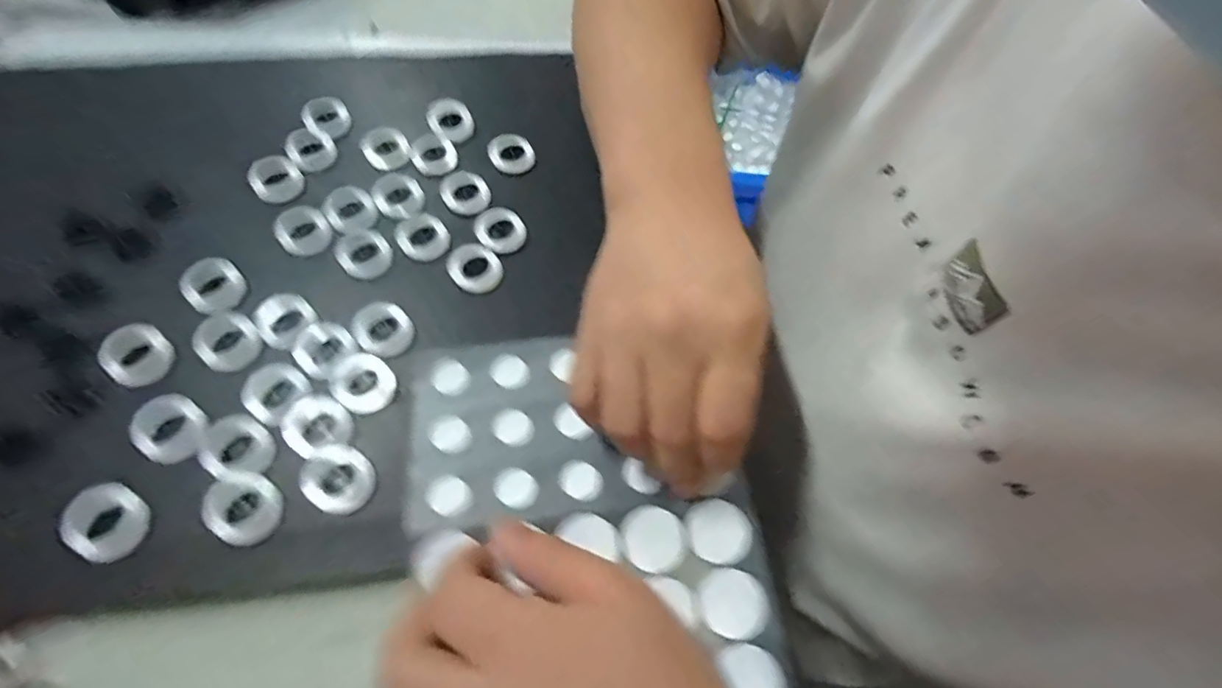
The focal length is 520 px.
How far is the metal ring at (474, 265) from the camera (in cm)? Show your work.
Opposite edges: (446, 268), (503, 268)
Physical size: about 3.3 cm
Apparent size = 503 - 446 = 57 px
Distance from the camera = focal length * physical size / apparent size = 520 * 3.3 / 57 = 30.1 cm
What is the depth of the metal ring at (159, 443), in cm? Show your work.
Opposite edges: (129, 426), (205, 426)
Physical size: about 3.7 cm
Apparent size = 205 - 129 = 76 px
Distance from the camera = focal length * physical size / apparent size = 520 * 3.7 / 76 = 25.3 cm
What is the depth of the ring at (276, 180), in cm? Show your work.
Opposite edges: (247, 178), (305, 178)
Physical size: about 3.6 cm
Apparent size = 305 - 247 = 58 px
Distance from the camera = focal length * physical size / apparent size = 520 * 3.6 / 58 = 32.3 cm
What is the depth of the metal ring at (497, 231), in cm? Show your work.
Opposite edges: (474, 230), (527, 230)
Physical size: about 3.2 cm
Apparent size = 527 - 474 = 53 px
Distance from the camera = focal length * physical size / apparent size = 520 * 3.2 / 53 = 31.4 cm
